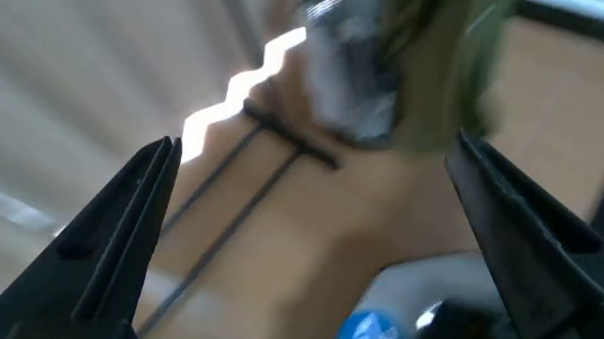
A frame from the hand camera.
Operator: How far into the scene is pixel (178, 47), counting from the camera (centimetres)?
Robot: 96.9 cm
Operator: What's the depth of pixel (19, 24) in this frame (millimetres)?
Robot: 673 mm
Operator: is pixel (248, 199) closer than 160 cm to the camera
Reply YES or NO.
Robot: YES
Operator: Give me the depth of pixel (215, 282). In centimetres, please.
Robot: 95.8 cm
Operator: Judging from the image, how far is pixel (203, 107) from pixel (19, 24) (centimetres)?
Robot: 54.7 cm
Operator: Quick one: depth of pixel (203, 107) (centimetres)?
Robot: 116.8 cm
